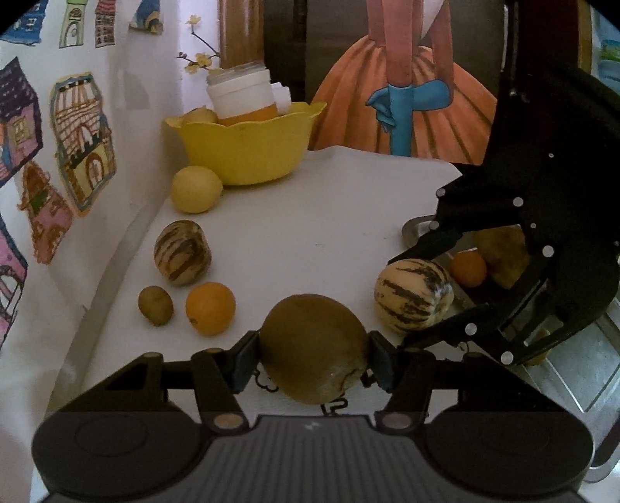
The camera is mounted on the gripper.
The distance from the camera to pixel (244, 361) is eleven centimetres.
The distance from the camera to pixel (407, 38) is fifty-three centimetres.
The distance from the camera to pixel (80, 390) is thirteen centimetres.
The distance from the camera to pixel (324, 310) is fourteen centimetres.
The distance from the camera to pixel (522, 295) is twelve centimetres.
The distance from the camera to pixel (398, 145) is seventy-three centimetres.
